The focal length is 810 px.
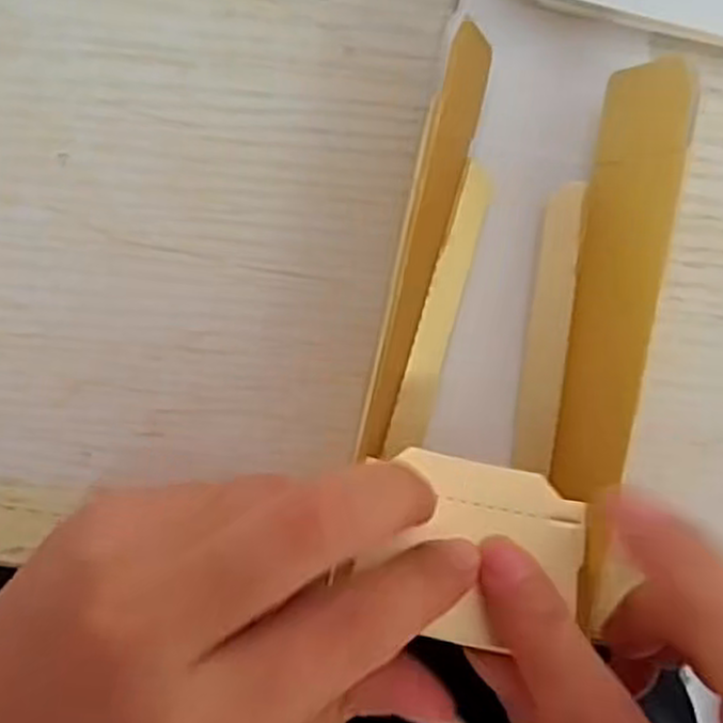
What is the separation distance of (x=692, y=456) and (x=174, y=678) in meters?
0.145

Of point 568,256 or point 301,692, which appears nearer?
point 301,692

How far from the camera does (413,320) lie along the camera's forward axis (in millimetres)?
212

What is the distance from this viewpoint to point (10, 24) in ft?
0.684

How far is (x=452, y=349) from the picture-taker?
21.6 cm

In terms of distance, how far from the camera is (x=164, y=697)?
0.141 metres

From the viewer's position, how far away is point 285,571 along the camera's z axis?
0.495 feet

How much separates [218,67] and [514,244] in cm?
9.2

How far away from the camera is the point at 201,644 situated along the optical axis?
0.145 meters

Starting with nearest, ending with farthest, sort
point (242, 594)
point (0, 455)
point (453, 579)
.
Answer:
point (242, 594) → point (453, 579) → point (0, 455)

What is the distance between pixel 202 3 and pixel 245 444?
0.391 ft

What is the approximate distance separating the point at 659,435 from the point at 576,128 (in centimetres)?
8.2

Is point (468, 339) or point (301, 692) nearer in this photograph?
point (301, 692)

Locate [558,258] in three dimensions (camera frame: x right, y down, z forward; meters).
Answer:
(0.050, -0.027, 0.215)

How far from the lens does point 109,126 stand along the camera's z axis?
0.211 meters

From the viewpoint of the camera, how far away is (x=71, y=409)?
0.689ft

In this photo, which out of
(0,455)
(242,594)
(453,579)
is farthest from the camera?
(0,455)

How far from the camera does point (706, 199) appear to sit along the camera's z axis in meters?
0.220

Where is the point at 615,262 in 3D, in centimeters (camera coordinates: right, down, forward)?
(6.0, -2.4, 20.0)

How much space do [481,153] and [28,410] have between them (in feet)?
0.451

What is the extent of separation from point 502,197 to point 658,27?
5.9 cm

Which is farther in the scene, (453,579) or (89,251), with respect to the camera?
(89,251)

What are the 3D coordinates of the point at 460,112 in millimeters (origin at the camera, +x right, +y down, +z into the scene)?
(25, -64, 207)
